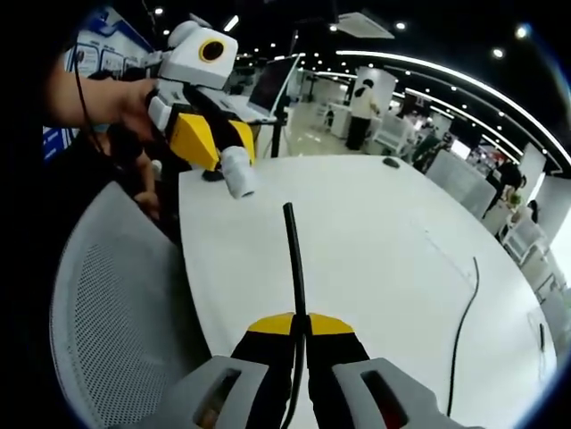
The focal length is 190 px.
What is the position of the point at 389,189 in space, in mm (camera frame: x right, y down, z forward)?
(354, -117, 628)

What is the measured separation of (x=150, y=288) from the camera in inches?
8.21

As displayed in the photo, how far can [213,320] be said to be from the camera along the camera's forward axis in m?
0.224

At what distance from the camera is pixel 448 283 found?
12.85 inches

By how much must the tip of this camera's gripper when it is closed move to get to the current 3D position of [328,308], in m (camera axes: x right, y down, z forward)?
(0.051, 0.073, 0.143)

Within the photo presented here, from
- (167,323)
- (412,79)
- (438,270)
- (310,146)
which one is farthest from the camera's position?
(412,79)

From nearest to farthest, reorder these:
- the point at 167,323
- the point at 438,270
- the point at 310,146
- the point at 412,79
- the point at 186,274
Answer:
the point at 167,323, the point at 186,274, the point at 438,270, the point at 310,146, the point at 412,79

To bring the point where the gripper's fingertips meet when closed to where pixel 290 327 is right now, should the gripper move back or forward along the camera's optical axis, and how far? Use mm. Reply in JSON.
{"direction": "back", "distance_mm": 43}

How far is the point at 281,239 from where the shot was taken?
1.205 feet

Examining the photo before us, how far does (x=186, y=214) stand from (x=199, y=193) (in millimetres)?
83

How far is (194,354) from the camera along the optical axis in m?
0.185

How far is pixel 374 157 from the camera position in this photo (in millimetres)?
900

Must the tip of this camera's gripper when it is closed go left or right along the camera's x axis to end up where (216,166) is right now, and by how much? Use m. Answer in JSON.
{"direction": "left", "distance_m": 0.052}

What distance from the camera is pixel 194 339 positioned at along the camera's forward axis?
20.3cm

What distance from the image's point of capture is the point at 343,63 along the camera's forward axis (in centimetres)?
419.3

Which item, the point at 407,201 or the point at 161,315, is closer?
the point at 161,315

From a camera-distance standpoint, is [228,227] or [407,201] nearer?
[228,227]

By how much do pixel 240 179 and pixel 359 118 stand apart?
3.690m

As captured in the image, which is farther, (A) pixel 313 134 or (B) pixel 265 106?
(A) pixel 313 134

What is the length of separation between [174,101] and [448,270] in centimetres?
60.1

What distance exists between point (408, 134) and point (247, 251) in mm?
3091

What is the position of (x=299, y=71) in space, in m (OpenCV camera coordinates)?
(0.179, -4.666, 4.535)

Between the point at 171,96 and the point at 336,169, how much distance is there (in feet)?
2.064

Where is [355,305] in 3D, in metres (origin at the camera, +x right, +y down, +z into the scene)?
(0.102, 0.137, 0.278)

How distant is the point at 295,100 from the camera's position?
4916 mm

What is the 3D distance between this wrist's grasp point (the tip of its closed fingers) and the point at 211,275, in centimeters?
20.8

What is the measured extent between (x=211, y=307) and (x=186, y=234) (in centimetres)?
16.4
